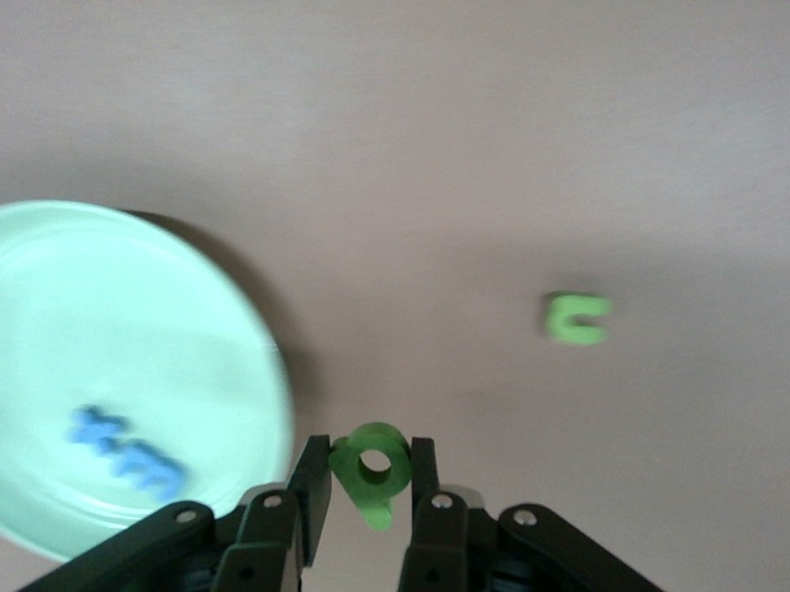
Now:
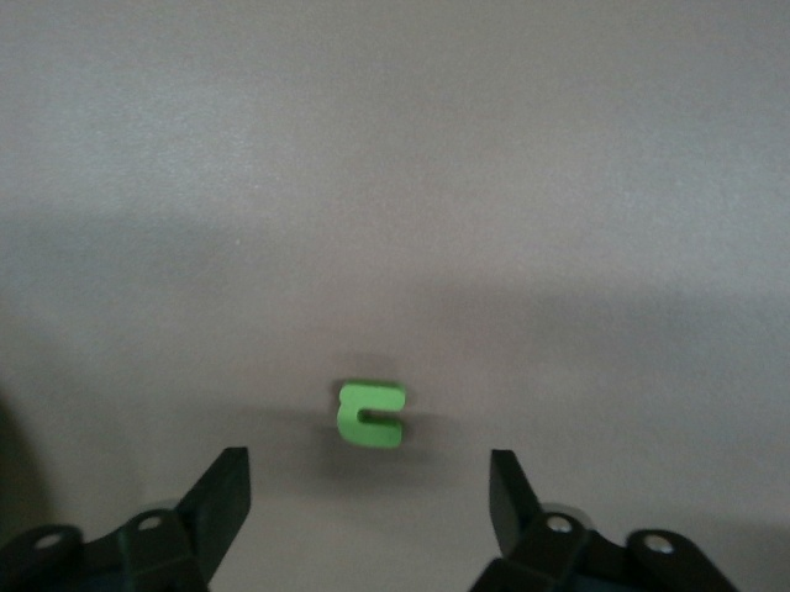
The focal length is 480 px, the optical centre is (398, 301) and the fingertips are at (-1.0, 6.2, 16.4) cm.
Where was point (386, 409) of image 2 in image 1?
[591, 314]
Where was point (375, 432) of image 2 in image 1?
[581, 332]
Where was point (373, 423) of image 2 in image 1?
[579, 325]
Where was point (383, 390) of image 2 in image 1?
[591, 299]
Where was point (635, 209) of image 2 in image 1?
out of view
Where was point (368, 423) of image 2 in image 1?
[575, 326]
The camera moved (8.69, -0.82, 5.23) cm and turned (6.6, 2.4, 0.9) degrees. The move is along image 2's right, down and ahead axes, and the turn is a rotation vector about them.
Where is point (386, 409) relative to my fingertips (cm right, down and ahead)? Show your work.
Match in image 1: (591, 314)
Lens distortion: small
With the camera's turn undone = (591, 314) rotated by (-6.6, -2.4, -0.9) degrees = (570, 366)
Disparity in x = 570 - 386 = 184 px
Pixels from centre = 570 - 398 = 172 px
Depth = (focal length · move right - pixels from centre · move ahead) / disparity = (480 · 8.69 - 172 · 5.23) / 184 = (4171.2 - 899.56) / 184 = 3271.64 / 184 = 17.8 cm
Right of the camera = (x - centre x) · depth / focal length = (386 - 398) · 17.8 / 480 = -0.4 cm
Down from the camera = (y - centre y) · depth / focal length = (409 - 301) · 17.8 / 480 = 4.0 cm
Offset = (right, down, depth) - fingertips = (-0.4, 4.0, 17.8) - (-1.0, 6.2, 16.4) = (0.6, -2.2, 1.4) cm
Between the fingers? no
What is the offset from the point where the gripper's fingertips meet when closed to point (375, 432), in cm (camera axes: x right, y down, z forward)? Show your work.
Match in image 1: (581, 332)
Lens distortion: small
With the camera's turn undone = (581, 332) rotated by (-6.6, -2.4, -0.9) degrees = (562, 385)
Disparity in x = 562 - 375 = 187 px
Pixels from centre = 562 - 398 = 164 px
Depth = (focal length · move right - pixels from centre · move ahead) / disparity = (480 · 8.69 - 164 · 5.23) / 187 = (4171.2 - 857.72) / 187 = 3313.48 / 187 = 17.7 cm
Right of the camera = (x - centre x) · depth / focal length = (375 - 398) · 17.7 / 480 = -0.8 cm
Down from the camera = (y - centre y) · depth / focal length = (432 - 301) · 17.7 / 480 = 4.8 cm
Offset = (right, down, depth) - fingertips = (-0.8, 4.8, 17.7) - (-1.0, 6.2, 16.4) = (0.2, -1.4, 1.3) cm
Between the fingers? maybe
